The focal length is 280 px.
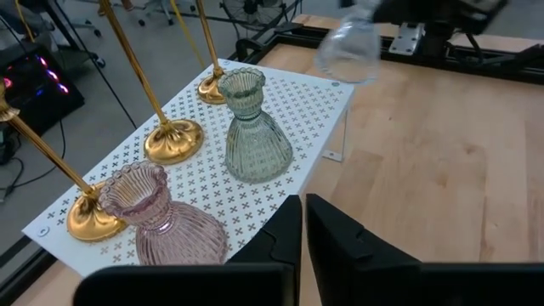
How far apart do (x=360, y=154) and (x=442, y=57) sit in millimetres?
316

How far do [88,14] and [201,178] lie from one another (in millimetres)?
4382

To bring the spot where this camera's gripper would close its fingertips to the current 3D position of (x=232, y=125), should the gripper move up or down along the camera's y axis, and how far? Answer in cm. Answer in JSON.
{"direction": "up", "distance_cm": 4.6}

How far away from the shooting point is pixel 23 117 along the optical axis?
6.163 ft

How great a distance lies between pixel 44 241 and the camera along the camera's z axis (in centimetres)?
24.1

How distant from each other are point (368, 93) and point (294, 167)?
350 millimetres

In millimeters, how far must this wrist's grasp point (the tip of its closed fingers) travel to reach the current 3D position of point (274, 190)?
143

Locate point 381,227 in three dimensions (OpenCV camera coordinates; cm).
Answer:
(14.1, 9.4, 36.1)

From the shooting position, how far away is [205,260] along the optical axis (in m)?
0.196

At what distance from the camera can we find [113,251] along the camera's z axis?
22.8cm

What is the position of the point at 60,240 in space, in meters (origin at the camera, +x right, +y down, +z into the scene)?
(-0.188, 0.075, 0.240)

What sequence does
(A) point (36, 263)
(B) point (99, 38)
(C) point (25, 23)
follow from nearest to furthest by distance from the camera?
(A) point (36, 263) < (C) point (25, 23) < (B) point (99, 38)

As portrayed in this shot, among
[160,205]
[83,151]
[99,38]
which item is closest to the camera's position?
[160,205]

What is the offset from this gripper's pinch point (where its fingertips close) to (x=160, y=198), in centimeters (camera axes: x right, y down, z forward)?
(-7.5, 0.5, 4.7)

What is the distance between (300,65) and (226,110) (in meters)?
0.358

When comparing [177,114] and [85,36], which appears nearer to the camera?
[177,114]

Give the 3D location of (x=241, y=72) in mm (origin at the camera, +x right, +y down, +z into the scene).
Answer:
(-27, -69, 229)

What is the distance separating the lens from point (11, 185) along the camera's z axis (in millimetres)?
1678

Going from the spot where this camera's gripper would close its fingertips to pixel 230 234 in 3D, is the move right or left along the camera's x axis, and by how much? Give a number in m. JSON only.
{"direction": "left", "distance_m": 0.046}

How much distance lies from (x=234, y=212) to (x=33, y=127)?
94.16 inches

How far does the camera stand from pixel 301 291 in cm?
31.9

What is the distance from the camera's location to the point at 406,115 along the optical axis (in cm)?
49.4

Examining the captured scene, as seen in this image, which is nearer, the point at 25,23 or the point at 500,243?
the point at 500,243

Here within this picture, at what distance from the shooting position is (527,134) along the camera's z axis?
17.10 inches

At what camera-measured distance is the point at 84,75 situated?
2.471m

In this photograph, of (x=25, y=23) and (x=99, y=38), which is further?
(x=99, y=38)

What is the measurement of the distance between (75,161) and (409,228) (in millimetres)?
2004
